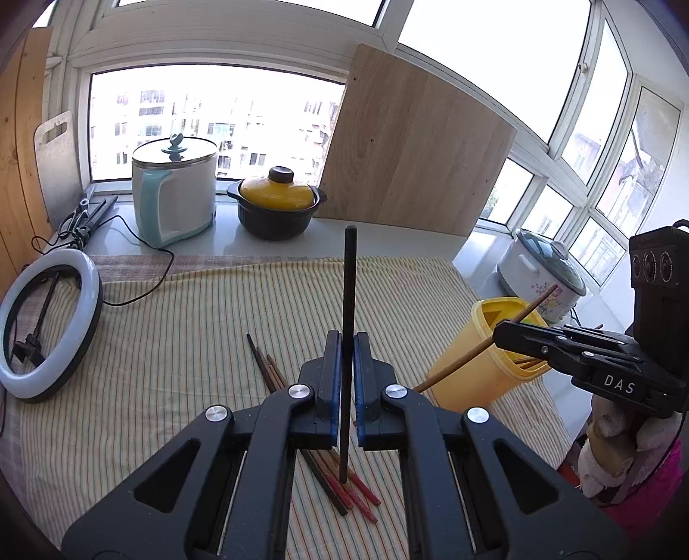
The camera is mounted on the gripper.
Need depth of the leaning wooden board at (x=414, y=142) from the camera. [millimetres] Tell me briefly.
It's about 558 mm away.
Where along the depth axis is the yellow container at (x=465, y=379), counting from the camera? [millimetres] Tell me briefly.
About 270 mm from the camera.
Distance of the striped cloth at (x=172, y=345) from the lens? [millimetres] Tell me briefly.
The depth is 263 mm.
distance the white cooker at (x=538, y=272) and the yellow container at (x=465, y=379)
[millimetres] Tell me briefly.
Around 409 mm.
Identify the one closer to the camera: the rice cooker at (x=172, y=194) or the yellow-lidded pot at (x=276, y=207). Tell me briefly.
The rice cooker is nearer.
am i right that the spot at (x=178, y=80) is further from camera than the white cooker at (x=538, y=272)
No.
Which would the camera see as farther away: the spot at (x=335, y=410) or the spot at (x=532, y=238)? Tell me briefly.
the spot at (x=532, y=238)
